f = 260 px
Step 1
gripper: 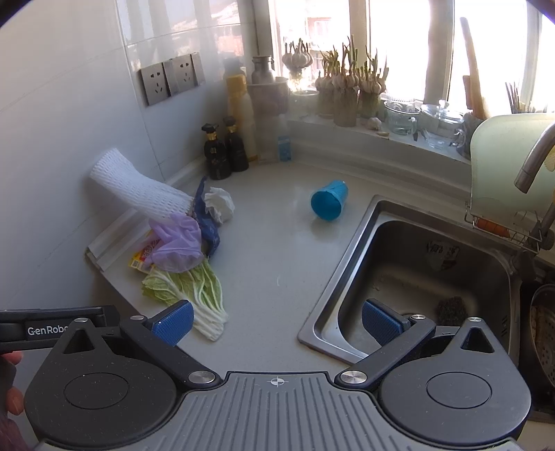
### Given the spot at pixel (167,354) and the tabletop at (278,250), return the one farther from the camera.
The tabletop at (278,250)

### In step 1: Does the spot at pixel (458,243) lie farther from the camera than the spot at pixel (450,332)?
Yes

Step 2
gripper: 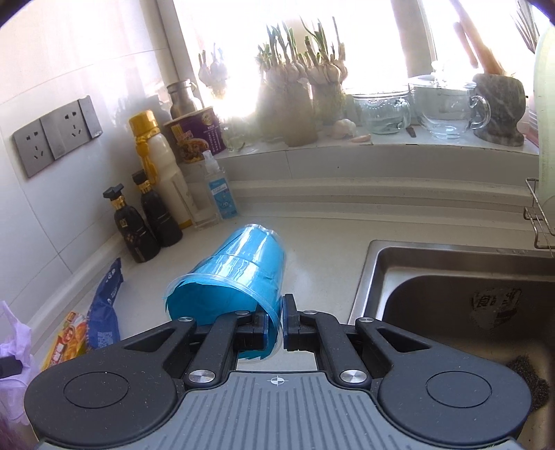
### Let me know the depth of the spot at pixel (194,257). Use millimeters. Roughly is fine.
Approx. 410 millimetres

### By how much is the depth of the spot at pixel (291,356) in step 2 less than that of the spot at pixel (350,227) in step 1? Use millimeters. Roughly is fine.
265 millimetres

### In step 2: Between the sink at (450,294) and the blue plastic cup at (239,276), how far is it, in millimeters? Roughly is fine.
Approx. 297 millimetres

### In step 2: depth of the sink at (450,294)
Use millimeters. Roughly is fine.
Approx. 284 millimetres

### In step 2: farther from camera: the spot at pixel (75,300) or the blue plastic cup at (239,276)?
The spot at pixel (75,300)

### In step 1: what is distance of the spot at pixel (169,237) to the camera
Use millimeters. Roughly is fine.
Approx. 440 millimetres

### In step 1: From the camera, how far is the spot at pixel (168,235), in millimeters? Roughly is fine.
Approx. 442 millimetres

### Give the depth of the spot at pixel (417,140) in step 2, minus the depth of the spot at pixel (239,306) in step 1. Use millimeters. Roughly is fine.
-82 millimetres

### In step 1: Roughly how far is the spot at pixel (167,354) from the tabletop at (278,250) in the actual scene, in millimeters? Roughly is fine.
Approx. 403 millimetres

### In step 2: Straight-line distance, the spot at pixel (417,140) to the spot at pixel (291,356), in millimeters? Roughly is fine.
Approx. 322 millimetres

